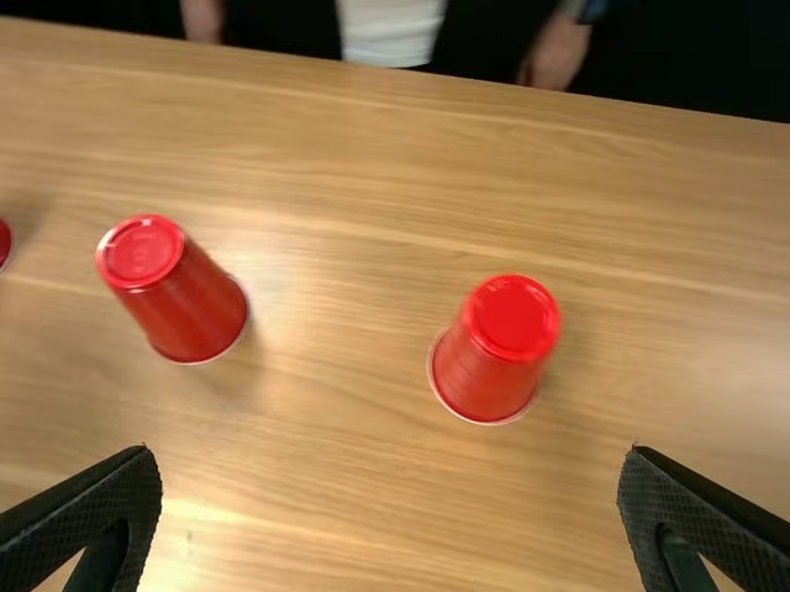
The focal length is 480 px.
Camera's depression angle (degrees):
64°
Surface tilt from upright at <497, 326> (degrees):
89°
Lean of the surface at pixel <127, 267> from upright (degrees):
89°
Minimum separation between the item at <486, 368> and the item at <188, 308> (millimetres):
165 mm
